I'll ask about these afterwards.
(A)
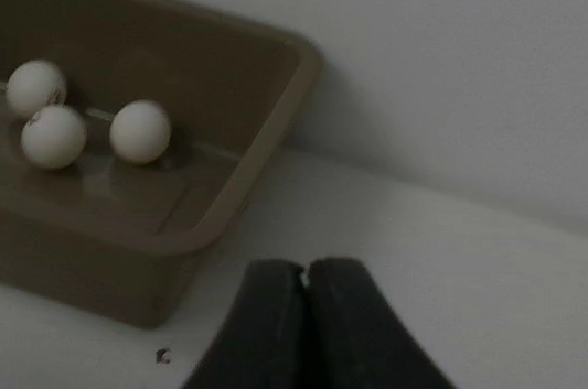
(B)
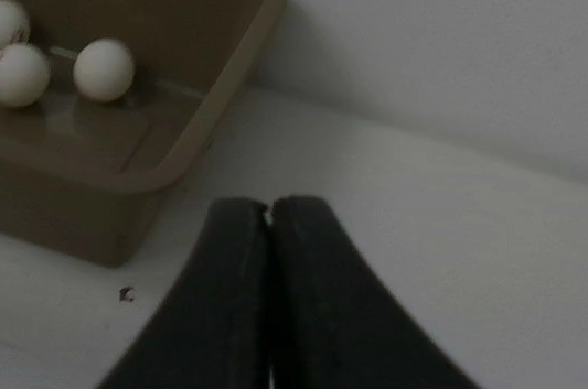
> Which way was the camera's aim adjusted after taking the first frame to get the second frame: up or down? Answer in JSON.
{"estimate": "down"}
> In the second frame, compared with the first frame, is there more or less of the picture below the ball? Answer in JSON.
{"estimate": "more"}
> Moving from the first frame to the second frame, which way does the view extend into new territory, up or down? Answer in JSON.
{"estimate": "down"}
